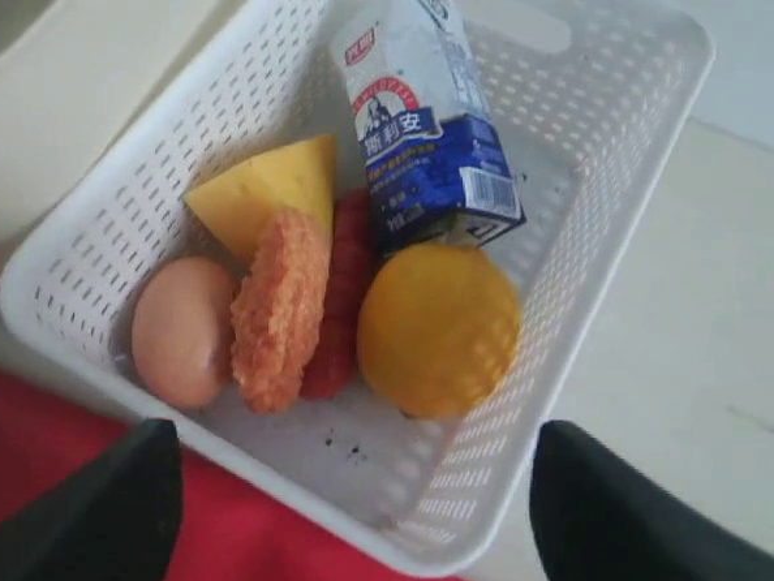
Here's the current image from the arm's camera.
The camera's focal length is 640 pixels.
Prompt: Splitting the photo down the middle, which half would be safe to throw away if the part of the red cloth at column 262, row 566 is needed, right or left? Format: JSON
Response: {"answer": "right"}

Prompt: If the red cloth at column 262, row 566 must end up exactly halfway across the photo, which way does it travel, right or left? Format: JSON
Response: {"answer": "right"}

